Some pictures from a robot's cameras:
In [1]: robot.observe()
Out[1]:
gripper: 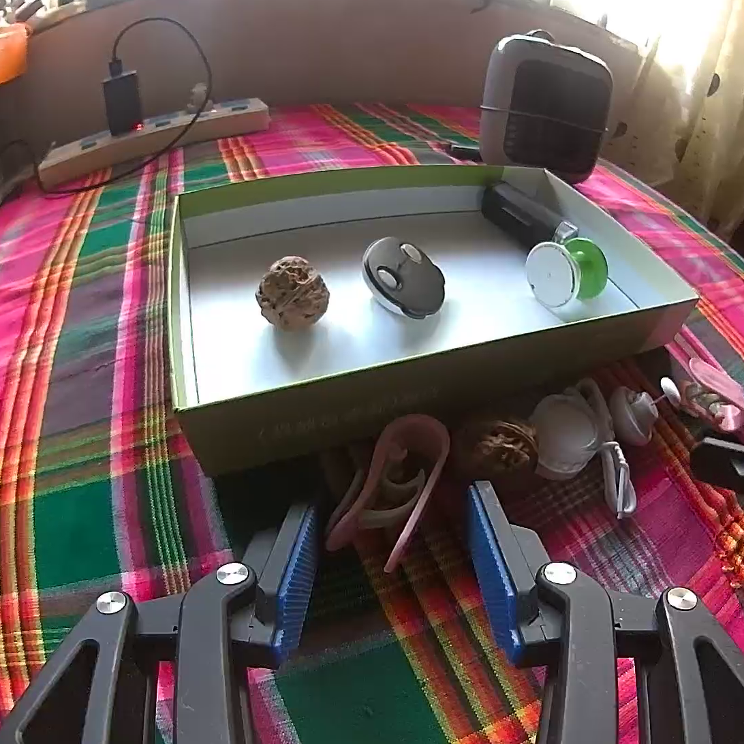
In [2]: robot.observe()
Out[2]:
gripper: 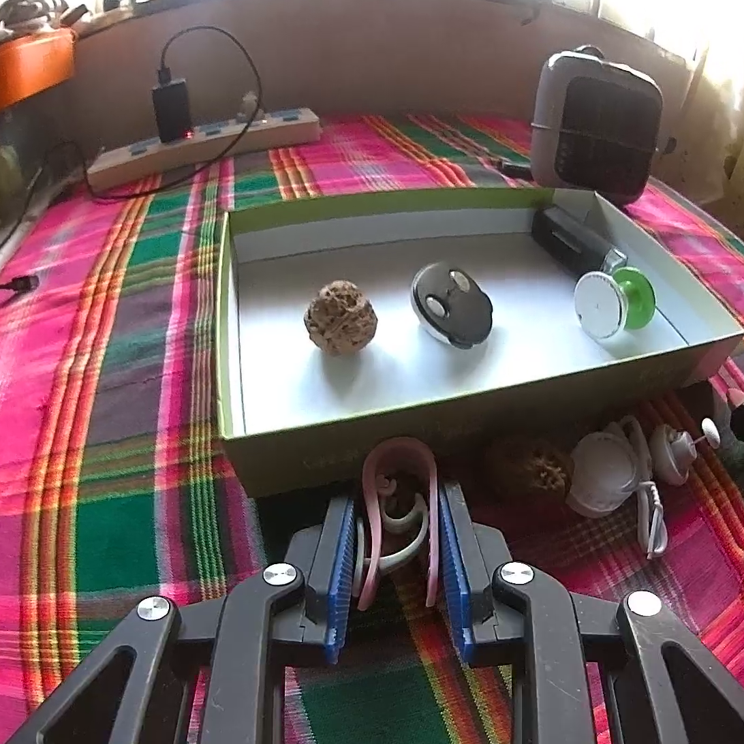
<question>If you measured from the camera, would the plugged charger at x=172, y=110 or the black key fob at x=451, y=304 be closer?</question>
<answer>The black key fob.</answer>
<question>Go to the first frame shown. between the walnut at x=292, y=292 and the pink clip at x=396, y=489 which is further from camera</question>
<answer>The walnut.</answer>
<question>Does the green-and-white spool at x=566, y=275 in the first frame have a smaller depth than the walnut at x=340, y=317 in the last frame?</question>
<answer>No.</answer>
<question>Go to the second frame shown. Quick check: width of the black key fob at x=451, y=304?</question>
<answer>4.1 cm.</answer>
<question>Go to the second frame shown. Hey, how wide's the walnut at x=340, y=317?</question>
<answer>2.7 cm.</answer>
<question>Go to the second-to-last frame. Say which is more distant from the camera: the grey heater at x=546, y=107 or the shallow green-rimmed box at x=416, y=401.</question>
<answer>The grey heater.</answer>
